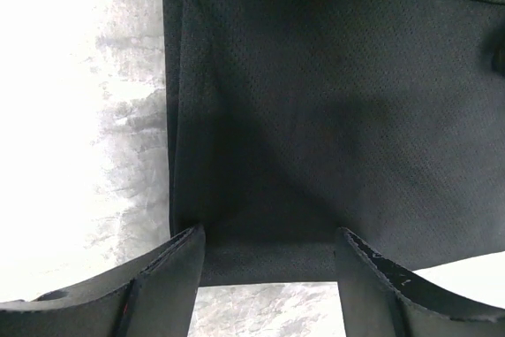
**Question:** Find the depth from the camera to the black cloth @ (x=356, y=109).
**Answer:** About 14.3 centimeters.

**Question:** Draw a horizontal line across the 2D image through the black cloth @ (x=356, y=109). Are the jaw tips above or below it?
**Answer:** Below.

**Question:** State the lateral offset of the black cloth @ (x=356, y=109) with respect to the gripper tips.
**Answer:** 3.6 centimeters right.

